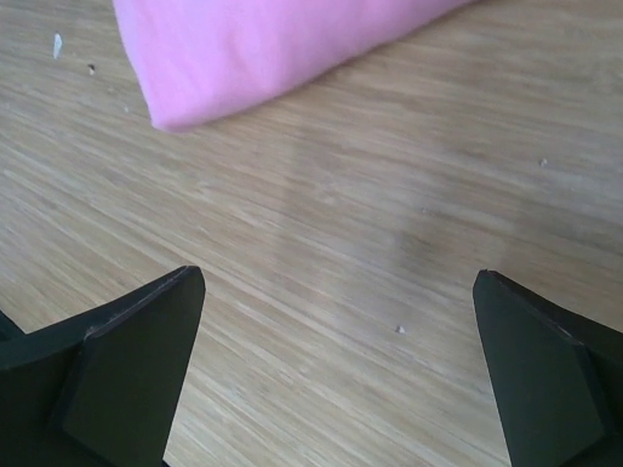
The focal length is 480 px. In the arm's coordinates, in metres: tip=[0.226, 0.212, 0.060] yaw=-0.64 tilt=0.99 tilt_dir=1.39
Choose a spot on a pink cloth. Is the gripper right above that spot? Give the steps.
Pink cloth: pixel (233, 20)
Where the gripper would land: (400, 270)
Error right in the picture ≈ -0.042 m
Error up in the picture ≈ 0.091 m
Picture right, in the arm's axes = (cos(yaw), sin(yaw)) = (cos(-0.64), sin(-0.64)) = (0.802, -0.597)
Picture up, in the arm's axes = (-sin(yaw), cos(yaw)) = (0.597, 0.802)
Move = error right · picture right + error up · picture up = -0.042 · (0.802, -0.597) + 0.091 · (0.597, 0.802) = (0.021, 0.098) m
Target = tip + move = (0.226, 0.212) + (0.021, 0.098) = (0.247, 0.310) m
Length of the move = √(0.021² + 0.098²) = 0.100 m
Lined up (within 0.02 m)? 0.100 ≥ 0.02, so no
